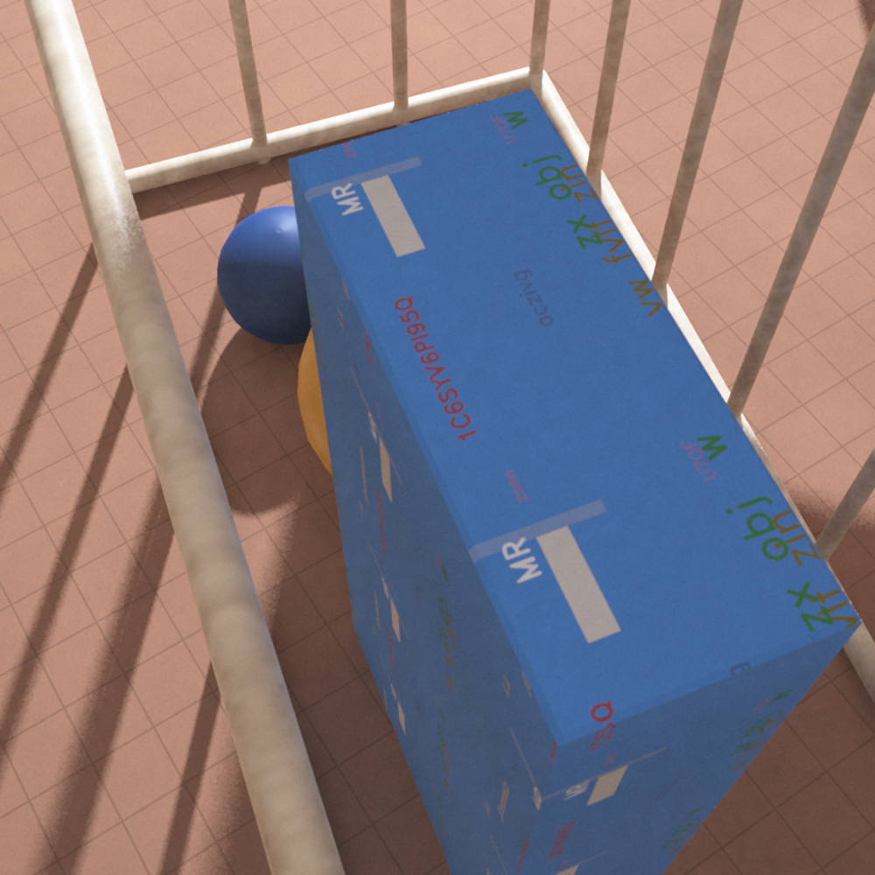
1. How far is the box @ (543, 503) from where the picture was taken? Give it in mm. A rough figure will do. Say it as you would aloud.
One hundred forty-three millimetres
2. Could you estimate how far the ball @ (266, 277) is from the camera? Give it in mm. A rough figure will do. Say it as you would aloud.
Three hundred thirty-six millimetres
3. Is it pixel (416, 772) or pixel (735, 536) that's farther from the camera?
Pixel (416, 772)
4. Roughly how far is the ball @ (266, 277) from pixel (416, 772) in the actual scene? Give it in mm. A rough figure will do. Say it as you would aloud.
One hundred thirty-eight millimetres
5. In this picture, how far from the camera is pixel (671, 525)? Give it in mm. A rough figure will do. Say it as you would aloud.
One hundred forty-one millimetres
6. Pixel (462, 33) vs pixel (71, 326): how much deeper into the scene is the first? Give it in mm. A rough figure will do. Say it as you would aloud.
Sixty-six millimetres
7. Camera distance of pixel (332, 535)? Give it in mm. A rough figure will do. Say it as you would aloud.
Three hundred thirty-five millimetres
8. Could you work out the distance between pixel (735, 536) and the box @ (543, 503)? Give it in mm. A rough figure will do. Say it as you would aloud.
Twenty-two millimetres
